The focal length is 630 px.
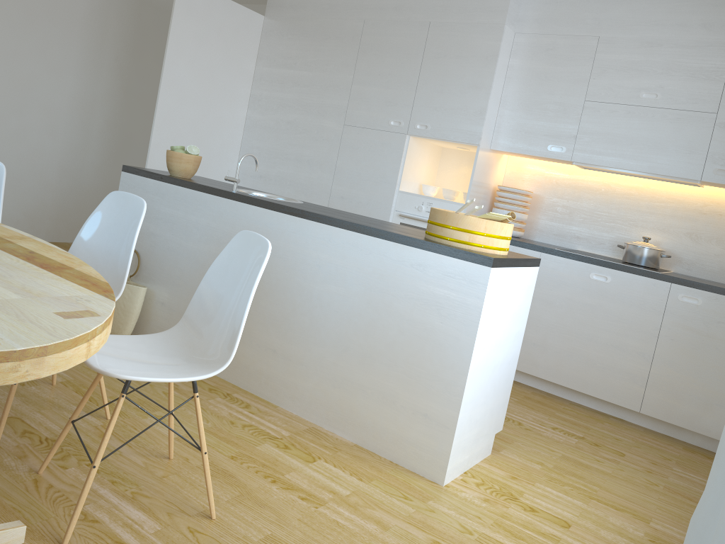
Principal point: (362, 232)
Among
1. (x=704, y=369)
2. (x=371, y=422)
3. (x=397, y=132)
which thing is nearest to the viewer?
(x=371, y=422)

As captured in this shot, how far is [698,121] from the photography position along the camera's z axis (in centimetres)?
386

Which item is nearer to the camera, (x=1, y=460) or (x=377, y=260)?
(x=1, y=460)

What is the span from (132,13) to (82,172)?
1.60 m

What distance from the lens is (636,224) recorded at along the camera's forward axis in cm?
440

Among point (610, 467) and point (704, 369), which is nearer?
point (610, 467)

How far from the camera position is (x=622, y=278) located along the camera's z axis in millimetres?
3880

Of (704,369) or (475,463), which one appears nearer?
(475,463)

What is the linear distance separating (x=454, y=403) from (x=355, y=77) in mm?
3209

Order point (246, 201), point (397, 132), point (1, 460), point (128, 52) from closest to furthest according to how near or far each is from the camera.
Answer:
point (1, 460)
point (246, 201)
point (397, 132)
point (128, 52)

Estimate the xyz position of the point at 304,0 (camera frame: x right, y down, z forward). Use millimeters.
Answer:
(-494, -1986, 5365)

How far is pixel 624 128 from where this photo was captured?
13.5 feet

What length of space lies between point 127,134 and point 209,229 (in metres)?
3.46

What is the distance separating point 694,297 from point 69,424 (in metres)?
3.32

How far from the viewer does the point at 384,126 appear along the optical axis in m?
4.88

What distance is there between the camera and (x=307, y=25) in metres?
5.34

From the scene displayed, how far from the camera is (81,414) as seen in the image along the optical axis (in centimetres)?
253

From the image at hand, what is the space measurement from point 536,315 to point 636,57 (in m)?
1.80

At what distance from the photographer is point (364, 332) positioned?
2.77 meters

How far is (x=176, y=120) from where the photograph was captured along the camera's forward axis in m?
5.07

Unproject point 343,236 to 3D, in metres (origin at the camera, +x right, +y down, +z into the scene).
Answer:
(-0.09, 0.02, 2.85)

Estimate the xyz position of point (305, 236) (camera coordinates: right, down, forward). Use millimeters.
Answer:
(-270, 21, 2972)

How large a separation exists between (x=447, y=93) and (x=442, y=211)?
6.99 feet
